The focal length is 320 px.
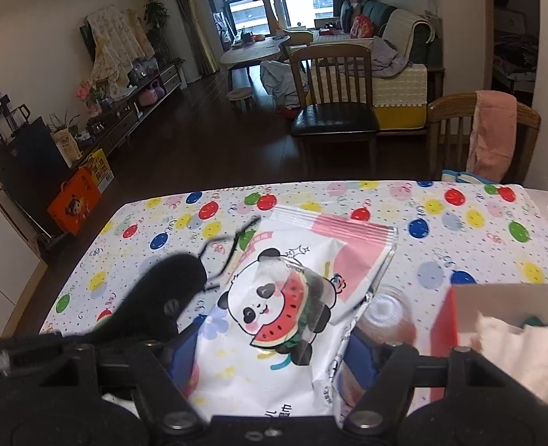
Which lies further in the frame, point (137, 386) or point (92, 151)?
point (92, 151)

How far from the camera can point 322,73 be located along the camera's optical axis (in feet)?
5.223

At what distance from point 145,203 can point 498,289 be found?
2.365 ft

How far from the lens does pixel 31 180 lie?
1747 mm

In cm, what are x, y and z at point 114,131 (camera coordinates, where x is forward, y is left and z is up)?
(270.7, 153.6, 92.2)

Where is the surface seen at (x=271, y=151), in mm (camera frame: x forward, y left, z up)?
(2228, 18, 515)

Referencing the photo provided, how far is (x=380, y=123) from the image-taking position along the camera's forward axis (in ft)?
5.747

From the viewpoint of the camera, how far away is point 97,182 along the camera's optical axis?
7.599 ft

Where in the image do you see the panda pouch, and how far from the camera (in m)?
(281, 305), 0.125 m

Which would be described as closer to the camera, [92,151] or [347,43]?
[347,43]

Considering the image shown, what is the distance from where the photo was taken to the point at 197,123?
2.983m

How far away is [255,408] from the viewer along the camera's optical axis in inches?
3.96

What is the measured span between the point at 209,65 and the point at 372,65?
3.383 meters

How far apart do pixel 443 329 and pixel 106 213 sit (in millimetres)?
2354

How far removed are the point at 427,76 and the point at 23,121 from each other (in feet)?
9.149

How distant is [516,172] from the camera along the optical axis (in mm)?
861

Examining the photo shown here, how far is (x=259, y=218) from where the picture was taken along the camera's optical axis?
58.1 centimetres

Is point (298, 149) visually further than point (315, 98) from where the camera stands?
Yes
